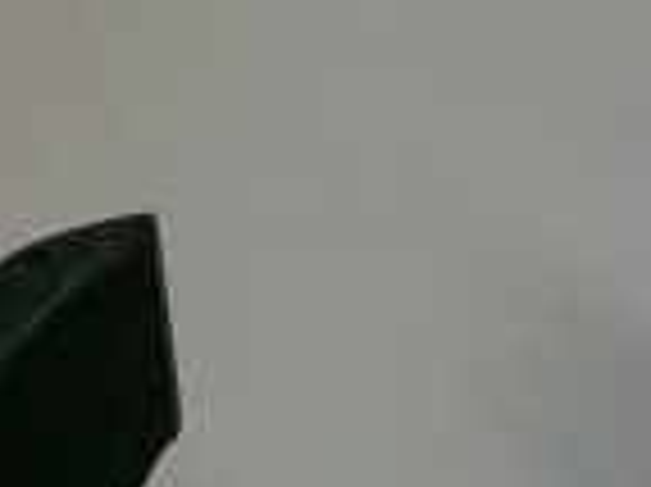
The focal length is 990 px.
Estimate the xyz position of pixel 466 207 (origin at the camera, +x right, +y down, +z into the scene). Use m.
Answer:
(0.025, -0.006, 0.172)

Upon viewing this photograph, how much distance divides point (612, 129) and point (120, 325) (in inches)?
4.22

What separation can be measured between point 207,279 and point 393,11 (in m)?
0.069

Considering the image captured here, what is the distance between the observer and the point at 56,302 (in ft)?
0.267

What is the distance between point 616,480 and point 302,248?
7.1 cm

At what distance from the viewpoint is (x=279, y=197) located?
0.623ft

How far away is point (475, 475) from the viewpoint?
0.472ft

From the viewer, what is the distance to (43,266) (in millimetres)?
87

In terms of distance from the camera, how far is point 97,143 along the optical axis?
0.218m

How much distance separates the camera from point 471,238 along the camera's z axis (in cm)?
16.7

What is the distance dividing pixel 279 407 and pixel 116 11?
12.0 centimetres

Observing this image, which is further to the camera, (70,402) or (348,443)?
(348,443)

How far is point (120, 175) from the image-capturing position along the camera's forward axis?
21.0 centimetres

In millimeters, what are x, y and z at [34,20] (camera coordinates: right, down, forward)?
(-67, -54, 254)

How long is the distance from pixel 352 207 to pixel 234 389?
0.038m

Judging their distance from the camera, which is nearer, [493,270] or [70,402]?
[70,402]

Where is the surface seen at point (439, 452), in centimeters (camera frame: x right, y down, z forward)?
(1.7, 3.1, 14.8)

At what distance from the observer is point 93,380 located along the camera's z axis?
85mm

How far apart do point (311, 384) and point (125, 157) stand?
0.240 ft

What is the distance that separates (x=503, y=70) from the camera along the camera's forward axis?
187mm
